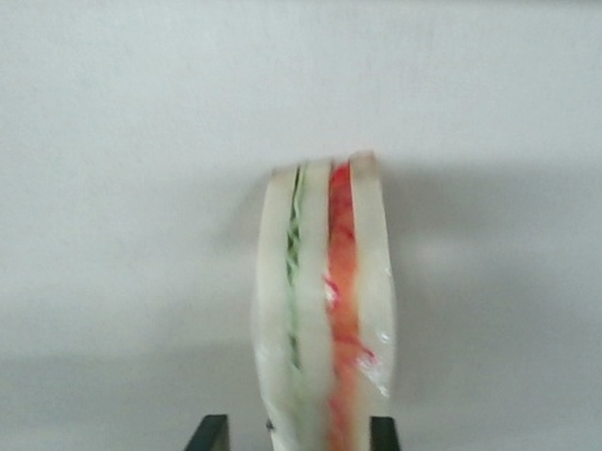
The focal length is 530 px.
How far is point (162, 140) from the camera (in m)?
0.220
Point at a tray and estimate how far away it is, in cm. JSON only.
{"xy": [78, 210], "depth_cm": 22.6}
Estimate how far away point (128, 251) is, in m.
0.233
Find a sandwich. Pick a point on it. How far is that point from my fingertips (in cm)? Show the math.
Where the fingertips would meet: pixel (301, 442), depth ≈ 16.3 cm
Sandwich: pixel (325, 307), depth ≈ 17.4 cm
Ahead = object depth − fingertip depth = 17.4 − 16.3 = 1.1 cm
Right of the fingertips ≈ 0.7 cm
Down from the fingertips ≈ -4.1 cm
Total distance = √(ahead² + right² + down²) = √(1.1² + 0.7² + (-4.1)²) = 4.3 cm
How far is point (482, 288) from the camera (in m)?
0.250
